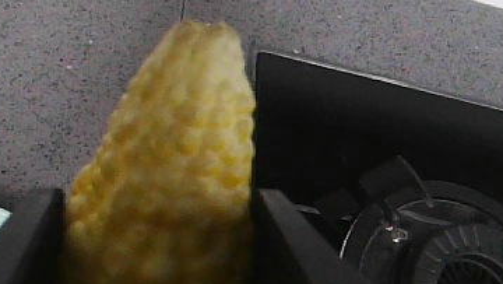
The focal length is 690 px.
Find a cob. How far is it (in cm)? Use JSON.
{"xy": [155, 256], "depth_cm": 10.0}
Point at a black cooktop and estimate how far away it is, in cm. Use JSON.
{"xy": [463, 207], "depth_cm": 48.1}
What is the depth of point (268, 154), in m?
0.476
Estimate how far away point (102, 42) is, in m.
0.486
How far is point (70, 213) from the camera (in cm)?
11.1
